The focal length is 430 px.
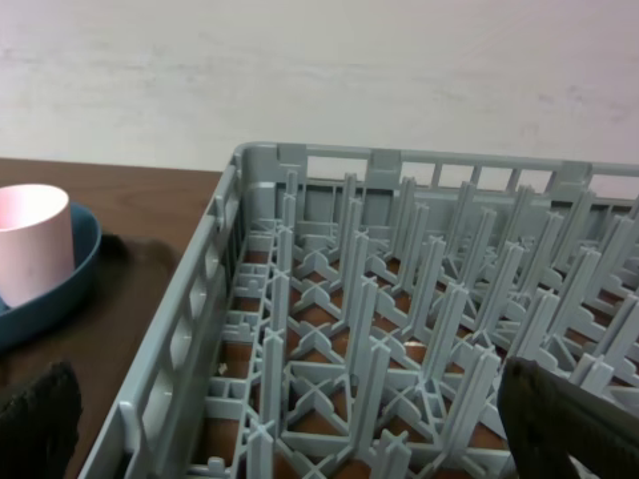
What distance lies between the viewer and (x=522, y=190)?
0.403m

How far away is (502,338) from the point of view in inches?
13.38

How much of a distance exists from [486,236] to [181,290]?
0.875 ft

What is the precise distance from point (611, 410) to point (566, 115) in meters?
0.569

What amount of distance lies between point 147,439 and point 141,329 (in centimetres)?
16.7

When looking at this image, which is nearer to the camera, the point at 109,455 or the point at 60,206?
the point at 109,455

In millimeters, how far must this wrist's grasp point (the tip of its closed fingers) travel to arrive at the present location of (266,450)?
88

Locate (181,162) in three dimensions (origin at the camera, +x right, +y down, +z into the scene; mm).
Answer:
(-193, -107, 589)

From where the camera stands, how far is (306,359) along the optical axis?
0.309 meters

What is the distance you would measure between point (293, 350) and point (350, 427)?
0.075 meters

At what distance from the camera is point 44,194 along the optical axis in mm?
325

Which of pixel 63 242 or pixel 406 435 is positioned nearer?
pixel 406 435

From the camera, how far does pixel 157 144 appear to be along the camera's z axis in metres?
0.576

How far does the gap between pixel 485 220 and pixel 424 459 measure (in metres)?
0.202

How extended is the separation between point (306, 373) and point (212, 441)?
73mm

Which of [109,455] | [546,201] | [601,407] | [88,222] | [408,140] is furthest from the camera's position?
[408,140]

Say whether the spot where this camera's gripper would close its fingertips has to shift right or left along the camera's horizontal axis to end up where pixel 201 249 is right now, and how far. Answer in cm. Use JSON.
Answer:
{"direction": "left", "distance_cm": 6.3}

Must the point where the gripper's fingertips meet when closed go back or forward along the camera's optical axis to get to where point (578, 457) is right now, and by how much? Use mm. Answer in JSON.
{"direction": "back", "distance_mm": 19}

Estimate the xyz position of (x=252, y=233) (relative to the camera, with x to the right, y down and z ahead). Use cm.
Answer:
(-7.0, -0.6, 43.9)

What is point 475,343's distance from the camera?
337mm

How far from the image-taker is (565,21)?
0.500 m

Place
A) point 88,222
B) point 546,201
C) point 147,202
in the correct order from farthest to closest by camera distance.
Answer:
point 147,202 > point 546,201 > point 88,222

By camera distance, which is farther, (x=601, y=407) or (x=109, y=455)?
(x=109, y=455)

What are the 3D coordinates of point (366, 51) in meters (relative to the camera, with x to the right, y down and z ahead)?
(0.055, -0.223, 0.515)

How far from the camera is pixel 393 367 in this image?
1.022 ft

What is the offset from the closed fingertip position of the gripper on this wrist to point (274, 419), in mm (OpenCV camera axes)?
(-16, 65, 143)

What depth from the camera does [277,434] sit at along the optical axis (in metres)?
0.246
